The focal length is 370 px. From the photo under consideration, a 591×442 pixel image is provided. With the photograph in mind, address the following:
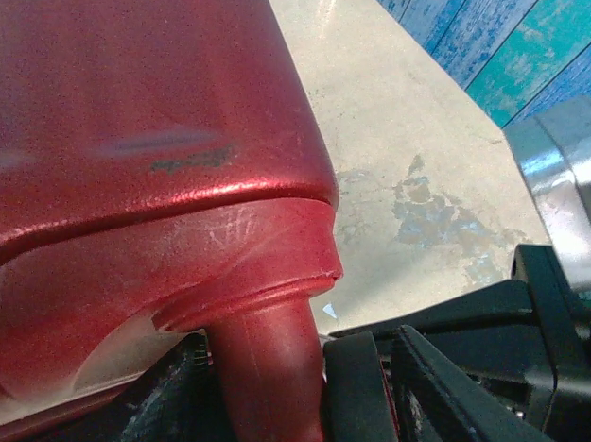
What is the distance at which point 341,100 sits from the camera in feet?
1.398

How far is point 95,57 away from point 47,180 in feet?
0.102

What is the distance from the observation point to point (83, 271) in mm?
66

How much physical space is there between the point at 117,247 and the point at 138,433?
0.032m

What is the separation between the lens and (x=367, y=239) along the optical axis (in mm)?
350

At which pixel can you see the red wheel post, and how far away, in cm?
[267,372], 7.7 cm

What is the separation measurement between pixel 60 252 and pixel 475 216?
1.332 ft

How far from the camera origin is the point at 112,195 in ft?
0.220

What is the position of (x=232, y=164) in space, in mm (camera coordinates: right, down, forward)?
(-13, -11, 74)

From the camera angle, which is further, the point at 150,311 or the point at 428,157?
the point at 428,157

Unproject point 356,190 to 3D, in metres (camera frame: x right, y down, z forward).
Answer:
(0.062, -0.031, 0.373)

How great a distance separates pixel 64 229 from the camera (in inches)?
2.54

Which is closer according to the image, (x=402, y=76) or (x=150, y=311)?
(x=150, y=311)

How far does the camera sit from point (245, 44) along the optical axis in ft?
0.290

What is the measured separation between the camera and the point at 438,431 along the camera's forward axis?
0.235 ft

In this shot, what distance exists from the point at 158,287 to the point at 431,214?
0.355 m

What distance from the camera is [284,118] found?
3.28 inches

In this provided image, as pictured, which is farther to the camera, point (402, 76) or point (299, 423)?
point (402, 76)
